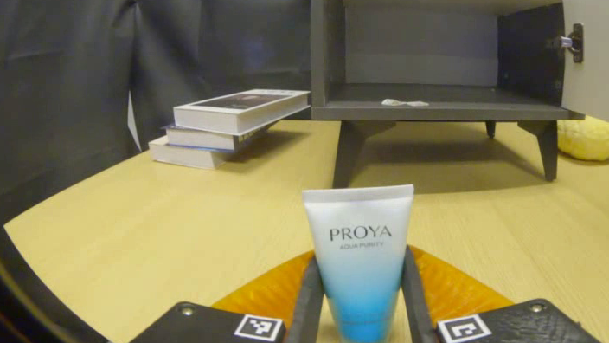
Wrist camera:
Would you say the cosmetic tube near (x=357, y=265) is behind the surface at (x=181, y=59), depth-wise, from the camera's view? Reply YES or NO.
NO.
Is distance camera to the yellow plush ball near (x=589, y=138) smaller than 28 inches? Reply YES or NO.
YES.
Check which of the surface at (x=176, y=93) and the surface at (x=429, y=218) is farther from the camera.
The surface at (x=176, y=93).
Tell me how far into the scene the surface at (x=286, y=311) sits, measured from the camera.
4.0 inches.
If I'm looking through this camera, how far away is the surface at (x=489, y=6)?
13.1 inches.
